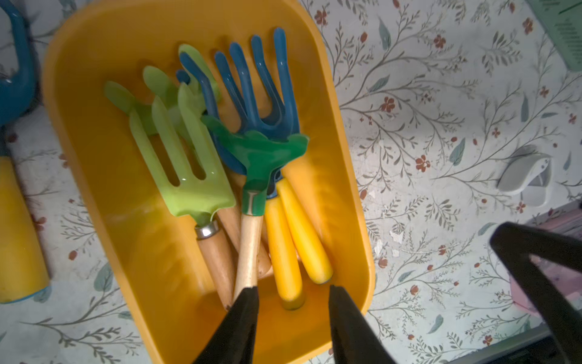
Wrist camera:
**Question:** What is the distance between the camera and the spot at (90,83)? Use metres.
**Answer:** Roughly 0.127 metres from the viewpoint.

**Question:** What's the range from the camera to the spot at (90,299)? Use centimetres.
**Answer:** About 17.9 centimetres.

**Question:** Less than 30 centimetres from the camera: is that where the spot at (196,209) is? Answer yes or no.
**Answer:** yes

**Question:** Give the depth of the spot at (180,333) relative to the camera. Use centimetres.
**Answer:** The depth is 15.5 centimetres.

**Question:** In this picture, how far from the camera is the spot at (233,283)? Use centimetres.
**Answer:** I'd estimate 17.9 centimetres.

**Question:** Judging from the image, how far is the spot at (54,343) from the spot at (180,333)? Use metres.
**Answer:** Best guess: 0.126 metres.

